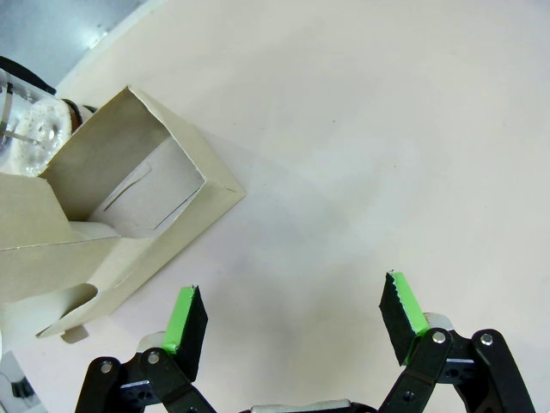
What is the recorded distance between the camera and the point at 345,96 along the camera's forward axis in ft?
0.78

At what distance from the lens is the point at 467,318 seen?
212 millimetres

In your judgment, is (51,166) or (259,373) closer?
(51,166)

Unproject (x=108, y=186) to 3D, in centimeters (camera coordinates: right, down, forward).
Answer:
(-14.7, -2.2, 24.9)

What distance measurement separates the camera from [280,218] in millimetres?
239

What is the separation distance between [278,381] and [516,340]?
219 mm

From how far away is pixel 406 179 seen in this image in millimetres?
226

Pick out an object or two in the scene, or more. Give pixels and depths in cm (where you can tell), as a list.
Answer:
- glass vessel (25, 121)
- brown cardboard carrier (137, 190): 25.8 cm

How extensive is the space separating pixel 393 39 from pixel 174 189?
0.23 meters

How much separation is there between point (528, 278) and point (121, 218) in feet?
1.21

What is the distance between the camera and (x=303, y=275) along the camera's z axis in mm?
235

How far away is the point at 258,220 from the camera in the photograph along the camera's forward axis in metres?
0.24

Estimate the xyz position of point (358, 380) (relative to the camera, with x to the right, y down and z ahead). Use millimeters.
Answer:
(69, 139, 223)

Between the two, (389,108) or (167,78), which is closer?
(389,108)

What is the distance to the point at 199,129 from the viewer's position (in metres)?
0.25

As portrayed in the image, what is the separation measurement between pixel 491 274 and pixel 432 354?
187 mm

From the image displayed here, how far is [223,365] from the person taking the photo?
0.24 meters

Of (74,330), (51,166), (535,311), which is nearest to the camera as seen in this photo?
(51,166)
